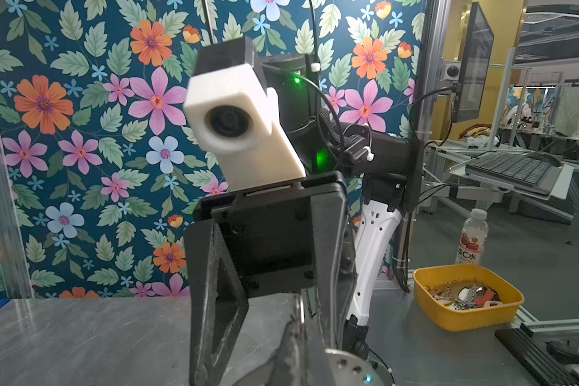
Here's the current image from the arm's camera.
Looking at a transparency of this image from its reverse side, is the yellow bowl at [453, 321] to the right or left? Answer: left
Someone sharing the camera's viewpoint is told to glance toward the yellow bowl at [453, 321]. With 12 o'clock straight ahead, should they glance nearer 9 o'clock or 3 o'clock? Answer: 3 o'clock
